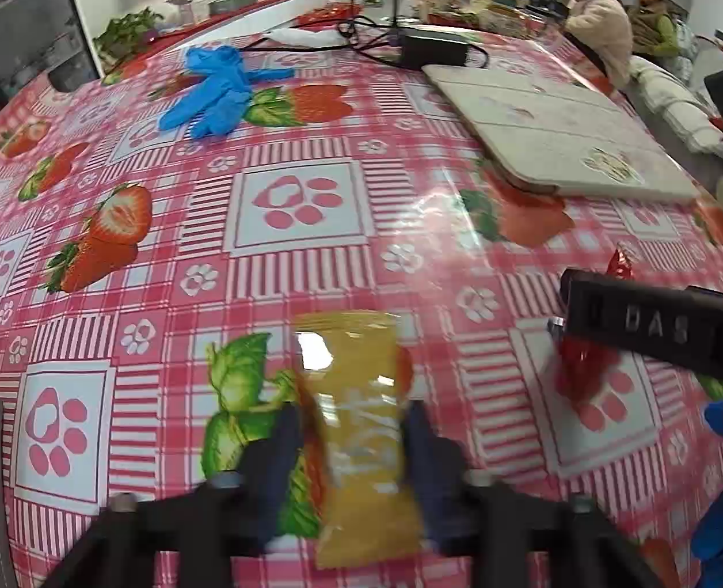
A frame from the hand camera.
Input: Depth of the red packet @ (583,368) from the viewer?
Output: around 133 millimetres
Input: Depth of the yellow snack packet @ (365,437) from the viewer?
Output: around 100 millimetres
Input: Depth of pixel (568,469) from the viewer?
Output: around 110 millimetres
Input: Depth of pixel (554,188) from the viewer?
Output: around 192 millimetres
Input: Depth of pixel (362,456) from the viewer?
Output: around 98 millimetres
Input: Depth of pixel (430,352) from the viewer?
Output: around 137 millimetres
